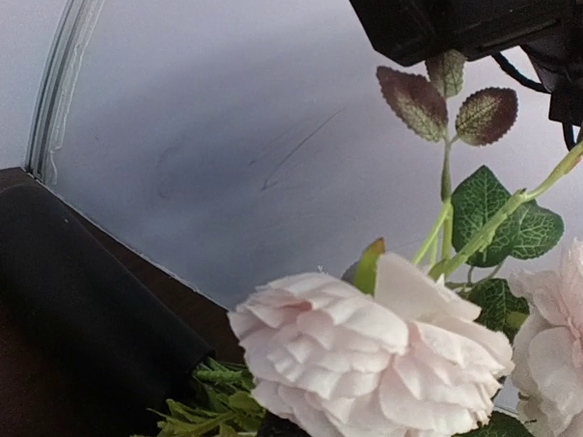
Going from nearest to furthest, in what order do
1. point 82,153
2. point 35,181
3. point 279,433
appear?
point 279,433 → point 35,181 → point 82,153

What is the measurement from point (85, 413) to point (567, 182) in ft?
1.690

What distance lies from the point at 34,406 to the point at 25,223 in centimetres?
13.6

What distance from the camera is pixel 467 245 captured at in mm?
127

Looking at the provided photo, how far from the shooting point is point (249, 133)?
36.7 cm

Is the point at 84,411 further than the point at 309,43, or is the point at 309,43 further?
the point at 309,43

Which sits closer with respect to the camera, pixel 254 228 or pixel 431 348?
pixel 431 348

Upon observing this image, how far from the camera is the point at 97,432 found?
159mm

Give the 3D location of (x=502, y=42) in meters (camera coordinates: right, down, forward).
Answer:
(0.070, -0.059, 0.082)

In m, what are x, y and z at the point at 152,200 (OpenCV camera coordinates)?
(-0.191, -0.026, 0.417)

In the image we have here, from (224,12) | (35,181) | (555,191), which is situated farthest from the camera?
(35,181)

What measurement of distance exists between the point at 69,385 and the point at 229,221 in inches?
10.24

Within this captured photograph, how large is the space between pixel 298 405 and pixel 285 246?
0.317 meters

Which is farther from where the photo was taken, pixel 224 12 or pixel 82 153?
pixel 82 153

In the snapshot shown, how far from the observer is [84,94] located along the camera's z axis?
41.8 centimetres

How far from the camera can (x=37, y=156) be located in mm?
440

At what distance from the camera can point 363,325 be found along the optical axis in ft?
0.224

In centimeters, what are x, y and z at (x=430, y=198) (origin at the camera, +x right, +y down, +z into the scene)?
(15.1, -2.3, 33.2)

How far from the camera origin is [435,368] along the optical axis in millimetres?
65

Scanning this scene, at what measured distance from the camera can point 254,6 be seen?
334 millimetres

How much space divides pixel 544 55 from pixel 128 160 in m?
0.465

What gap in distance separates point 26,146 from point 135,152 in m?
0.246

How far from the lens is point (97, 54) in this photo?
39.9 centimetres
